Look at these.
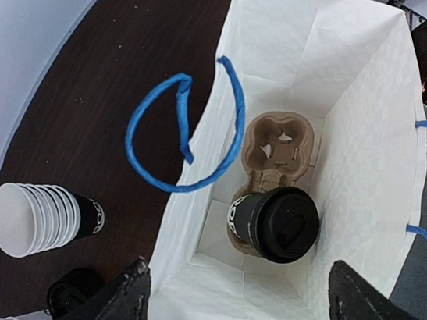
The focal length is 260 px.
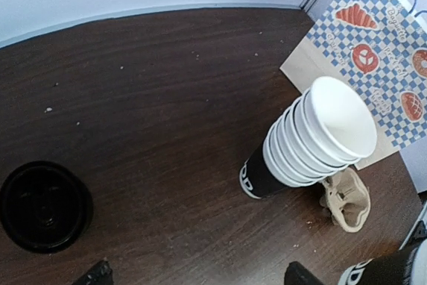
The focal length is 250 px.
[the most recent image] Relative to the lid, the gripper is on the right.
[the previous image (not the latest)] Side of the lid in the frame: right.
